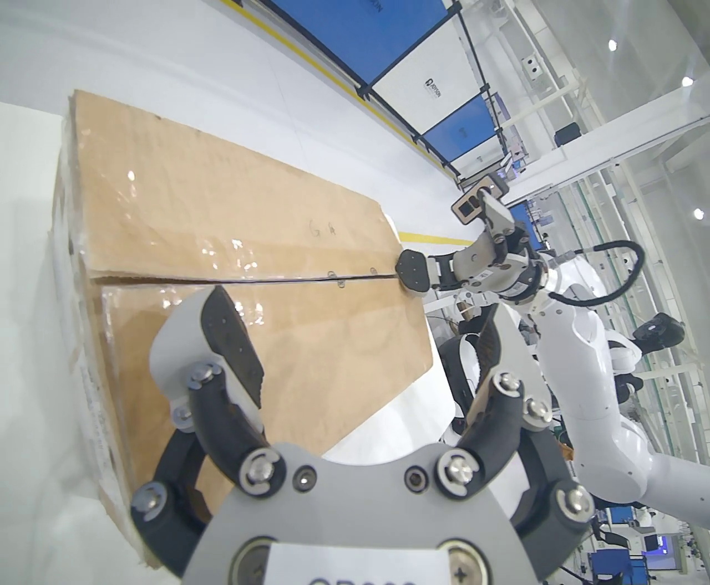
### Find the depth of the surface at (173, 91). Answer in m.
Roughly 1.031 metres.

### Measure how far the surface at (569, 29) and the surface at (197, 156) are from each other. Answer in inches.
Just about 300.1 inches.

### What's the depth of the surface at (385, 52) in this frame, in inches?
Close to 89.3 inches.

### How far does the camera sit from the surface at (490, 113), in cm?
The depth is 348.2 centimetres.

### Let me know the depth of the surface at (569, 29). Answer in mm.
It's 4364 millimetres away.

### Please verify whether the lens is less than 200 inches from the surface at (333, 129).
yes

